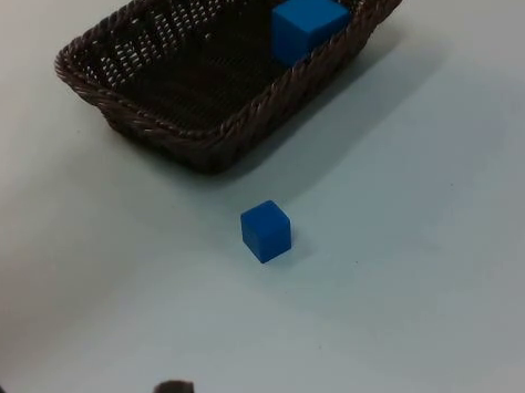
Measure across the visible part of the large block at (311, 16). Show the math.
Actual size ≈ 6.7 cm
Edge pixels: (272, 45), (333, 0)
Size in the image = √((333 − 272)² + (45 − 0)²) = 76 px
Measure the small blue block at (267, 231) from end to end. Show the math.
Actual size ≈ 4.1 cm
Edge pixels: (254, 206), (279, 255)
Size in the image = √((279 − 254)² + (255 − 206)²) = 55 px
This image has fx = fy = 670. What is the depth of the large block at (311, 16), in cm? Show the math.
Depth = focal length × actual size / size in the image = 670 × 6.7 / 76 = 59.1 cm
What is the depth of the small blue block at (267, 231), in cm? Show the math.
Depth = focal length × actual size / size in the image = 670 × 4.1 / 55 = 49.9 cm
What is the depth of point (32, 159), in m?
0.60
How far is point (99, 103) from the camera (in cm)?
54.1
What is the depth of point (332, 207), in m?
0.53
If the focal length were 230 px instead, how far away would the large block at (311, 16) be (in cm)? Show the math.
Depth = focal length × actual size / size in the image = 230 × 6.7 / 76 = 20.3 cm
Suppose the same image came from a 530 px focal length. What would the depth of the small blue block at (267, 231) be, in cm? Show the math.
Depth = focal length × actual size / size in the image = 530 × 4.1 / 55 = 39.5 cm
